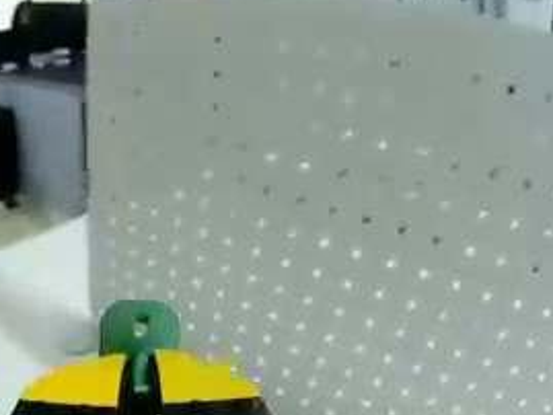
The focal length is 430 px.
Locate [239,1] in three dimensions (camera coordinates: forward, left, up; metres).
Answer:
(0.283, 0.020, 0.144)

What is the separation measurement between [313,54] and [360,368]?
0.24 metres

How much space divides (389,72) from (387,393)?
0.24 metres

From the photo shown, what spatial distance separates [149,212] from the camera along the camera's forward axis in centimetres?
38.0

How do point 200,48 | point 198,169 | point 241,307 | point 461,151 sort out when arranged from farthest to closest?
point 241,307, point 198,169, point 200,48, point 461,151

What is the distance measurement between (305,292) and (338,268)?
36mm

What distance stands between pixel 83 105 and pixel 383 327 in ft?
6.81

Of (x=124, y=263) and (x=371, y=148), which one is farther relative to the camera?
(x=124, y=263)

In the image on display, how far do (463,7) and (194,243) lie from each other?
2.55m

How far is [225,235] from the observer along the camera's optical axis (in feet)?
1.16

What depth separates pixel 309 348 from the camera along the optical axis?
0.35 metres

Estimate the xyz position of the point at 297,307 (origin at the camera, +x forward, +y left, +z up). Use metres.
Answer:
(0.344, -0.019, -0.079)

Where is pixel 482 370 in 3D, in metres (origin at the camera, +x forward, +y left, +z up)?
(0.293, -0.166, -0.125)

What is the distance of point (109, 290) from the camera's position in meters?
0.44

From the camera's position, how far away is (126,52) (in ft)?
1.10

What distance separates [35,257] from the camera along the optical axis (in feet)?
1.86

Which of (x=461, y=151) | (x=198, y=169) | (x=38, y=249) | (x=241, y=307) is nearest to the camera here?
(x=461, y=151)

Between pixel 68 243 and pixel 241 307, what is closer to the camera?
pixel 241 307

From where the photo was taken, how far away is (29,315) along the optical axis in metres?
0.46

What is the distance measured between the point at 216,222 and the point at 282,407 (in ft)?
0.62

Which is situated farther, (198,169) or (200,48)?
(198,169)

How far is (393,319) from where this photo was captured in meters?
0.31

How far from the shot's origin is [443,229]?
10.99 inches
